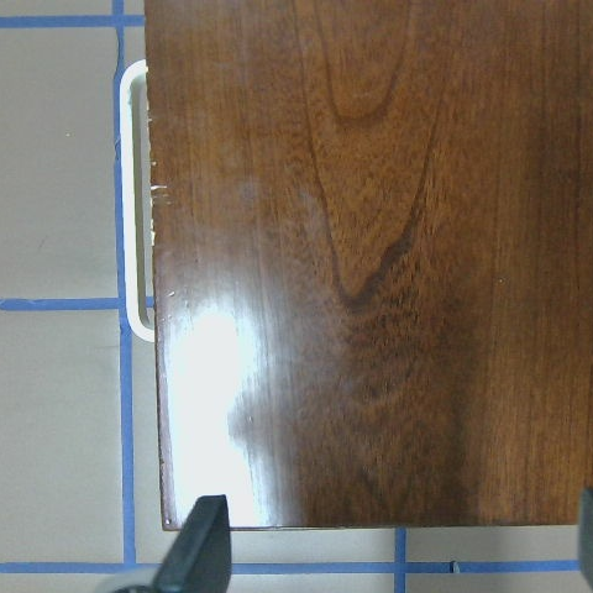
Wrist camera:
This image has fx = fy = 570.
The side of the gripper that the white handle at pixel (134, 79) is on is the left.
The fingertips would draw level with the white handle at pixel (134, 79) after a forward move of 21.7 centimeters.
